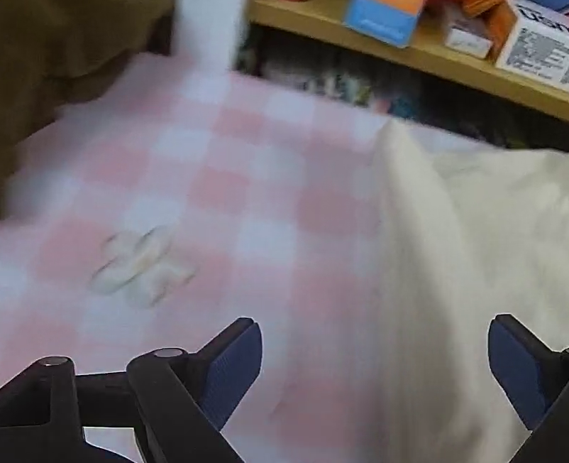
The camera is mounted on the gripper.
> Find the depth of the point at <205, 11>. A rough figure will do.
About 30 cm.
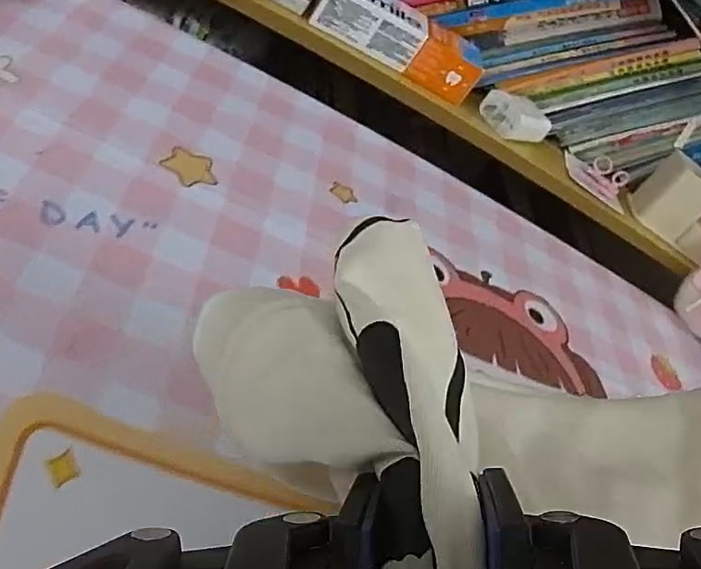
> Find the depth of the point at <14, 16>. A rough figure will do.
About 40 cm.
